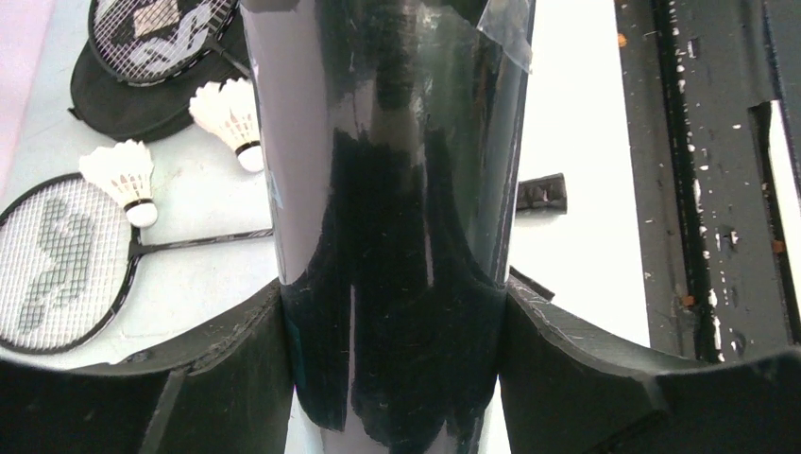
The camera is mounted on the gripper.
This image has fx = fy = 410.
If the glossy black tube at (387, 85) gets picked up only if it is not closer to the camera than the shuttlecock at (118, 165), does the glossy black tube at (387, 85) get picked up? no
Ignoring the half of the frame that the shuttlecock at (118, 165) is in, which half remains to look at, right or left? right
Does the glossy black tube at (387, 85) miss out on being the less distant of it and the shuttlecock at (118, 165) from the lens? no
If a tracker's offset is estimated x minus true x (rightward positive), and it put the estimate on the shuttlecock at (118, 165) when the truth was the glossy black tube at (387, 85), is the offset negative or positive? negative
